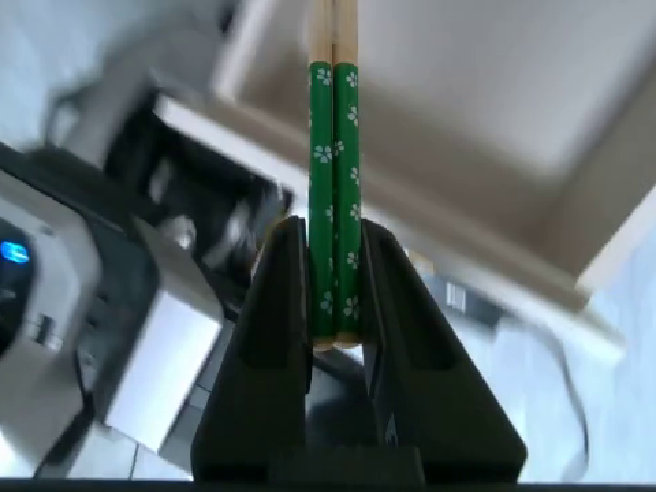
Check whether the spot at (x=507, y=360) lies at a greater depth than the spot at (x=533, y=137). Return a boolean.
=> True
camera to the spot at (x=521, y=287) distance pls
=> 13.7 inches.
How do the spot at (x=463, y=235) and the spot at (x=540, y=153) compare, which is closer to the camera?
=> The spot at (x=463, y=235).
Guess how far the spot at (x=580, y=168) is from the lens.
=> 17.6 inches.
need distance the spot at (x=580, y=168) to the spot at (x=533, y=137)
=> 2.1 inches.
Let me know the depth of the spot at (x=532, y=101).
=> 17.7 inches.
